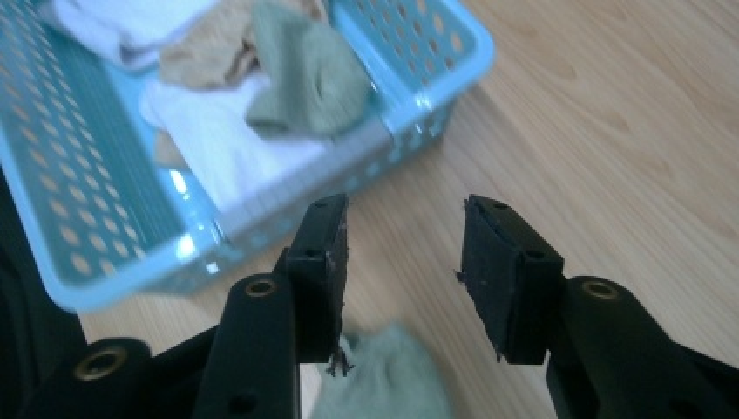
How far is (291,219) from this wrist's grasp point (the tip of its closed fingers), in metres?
0.11

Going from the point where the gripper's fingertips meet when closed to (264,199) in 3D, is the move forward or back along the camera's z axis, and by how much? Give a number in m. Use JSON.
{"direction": "forward", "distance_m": 0.039}

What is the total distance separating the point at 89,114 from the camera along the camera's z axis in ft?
0.83

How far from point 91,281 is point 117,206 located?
0.235 ft

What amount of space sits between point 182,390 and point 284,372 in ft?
0.07

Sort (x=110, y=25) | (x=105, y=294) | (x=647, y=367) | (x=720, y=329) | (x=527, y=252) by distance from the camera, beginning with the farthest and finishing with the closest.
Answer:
1. (x=110, y=25)
2. (x=720, y=329)
3. (x=105, y=294)
4. (x=527, y=252)
5. (x=647, y=367)

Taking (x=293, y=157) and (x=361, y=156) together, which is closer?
(x=361, y=156)

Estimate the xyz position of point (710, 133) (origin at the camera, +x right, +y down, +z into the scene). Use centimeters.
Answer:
(21.9, -4.8, 24.1)

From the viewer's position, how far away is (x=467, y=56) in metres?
0.18

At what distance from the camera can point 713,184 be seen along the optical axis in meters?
0.23

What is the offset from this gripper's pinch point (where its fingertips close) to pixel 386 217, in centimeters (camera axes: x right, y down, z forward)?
(0.2, -0.1, 12.0)

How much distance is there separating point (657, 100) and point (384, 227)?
7.98 inches

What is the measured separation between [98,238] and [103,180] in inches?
2.12

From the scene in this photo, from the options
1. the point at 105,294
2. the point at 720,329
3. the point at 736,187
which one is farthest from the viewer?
the point at 736,187

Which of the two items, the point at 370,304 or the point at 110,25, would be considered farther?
the point at 110,25

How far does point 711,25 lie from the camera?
10.54 inches

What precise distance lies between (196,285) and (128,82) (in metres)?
0.17

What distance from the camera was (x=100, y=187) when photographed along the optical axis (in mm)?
212

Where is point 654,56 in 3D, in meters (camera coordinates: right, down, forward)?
(0.199, -0.106, 0.261)

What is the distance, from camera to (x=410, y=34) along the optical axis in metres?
0.22

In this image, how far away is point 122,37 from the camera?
0.26 metres

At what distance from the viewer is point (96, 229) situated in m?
0.19

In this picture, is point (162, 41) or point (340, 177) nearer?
point (340, 177)

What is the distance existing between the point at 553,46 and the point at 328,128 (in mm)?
175

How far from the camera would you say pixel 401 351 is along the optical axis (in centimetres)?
20.6

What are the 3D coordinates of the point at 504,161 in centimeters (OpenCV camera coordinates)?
(8.6, -3.0, 24.1)

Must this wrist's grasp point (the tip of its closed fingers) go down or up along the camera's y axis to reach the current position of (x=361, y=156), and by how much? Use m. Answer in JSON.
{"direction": "up", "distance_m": 0.028}
